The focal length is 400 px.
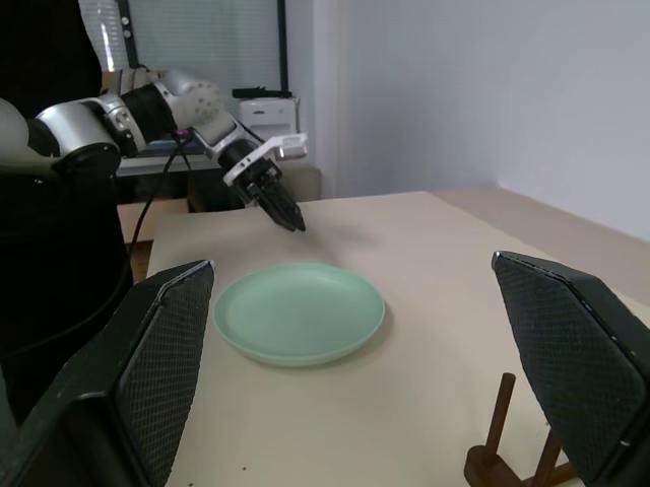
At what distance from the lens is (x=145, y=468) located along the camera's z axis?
0.06 m

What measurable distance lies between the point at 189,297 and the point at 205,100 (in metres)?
0.47

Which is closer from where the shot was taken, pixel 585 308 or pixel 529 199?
pixel 585 308

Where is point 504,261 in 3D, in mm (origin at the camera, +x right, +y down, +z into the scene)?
(45, 4, 98)

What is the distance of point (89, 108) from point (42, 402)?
0.45 m

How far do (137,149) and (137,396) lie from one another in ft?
1.48

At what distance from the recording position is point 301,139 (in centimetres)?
52.8

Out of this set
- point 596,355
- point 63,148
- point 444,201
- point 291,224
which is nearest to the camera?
point 596,355

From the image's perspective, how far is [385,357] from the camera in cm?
39.6

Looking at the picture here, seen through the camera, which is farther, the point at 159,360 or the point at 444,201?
the point at 444,201

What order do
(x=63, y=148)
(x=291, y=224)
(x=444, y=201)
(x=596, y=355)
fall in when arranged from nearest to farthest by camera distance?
1. (x=596, y=355)
2. (x=63, y=148)
3. (x=291, y=224)
4. (x=444, y=201)

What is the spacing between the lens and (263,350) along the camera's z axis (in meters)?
0.40

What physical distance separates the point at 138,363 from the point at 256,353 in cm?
33.3

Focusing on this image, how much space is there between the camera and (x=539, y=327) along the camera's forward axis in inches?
3.22

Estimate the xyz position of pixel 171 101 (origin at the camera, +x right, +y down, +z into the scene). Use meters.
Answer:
(-0.173, -0.167, 0.461)

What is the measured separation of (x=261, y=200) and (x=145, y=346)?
479 mm

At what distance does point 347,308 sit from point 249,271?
166 mm

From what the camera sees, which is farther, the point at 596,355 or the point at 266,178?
the point at 266,178

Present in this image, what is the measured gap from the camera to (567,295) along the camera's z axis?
73 mm

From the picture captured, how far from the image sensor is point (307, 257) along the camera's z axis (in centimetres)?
60.3

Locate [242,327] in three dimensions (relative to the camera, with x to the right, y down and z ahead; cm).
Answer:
(-8.6, 9.0, 44.2)

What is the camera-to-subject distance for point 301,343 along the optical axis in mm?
413

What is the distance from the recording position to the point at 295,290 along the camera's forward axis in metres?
0.51
